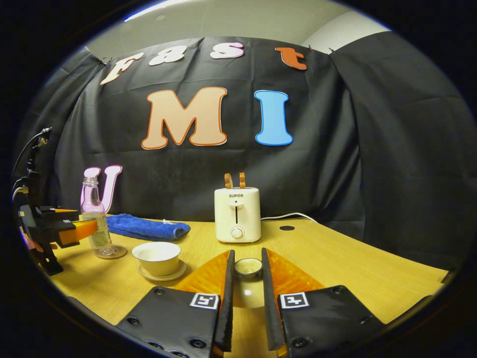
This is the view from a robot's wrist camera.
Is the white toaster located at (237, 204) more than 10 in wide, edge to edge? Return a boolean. False
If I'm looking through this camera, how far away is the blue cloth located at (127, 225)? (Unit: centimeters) 42.4 cm
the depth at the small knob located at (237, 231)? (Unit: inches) 17.1 in
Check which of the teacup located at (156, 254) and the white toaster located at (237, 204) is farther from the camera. The white toaster
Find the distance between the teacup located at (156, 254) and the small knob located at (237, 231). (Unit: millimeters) 241 mm
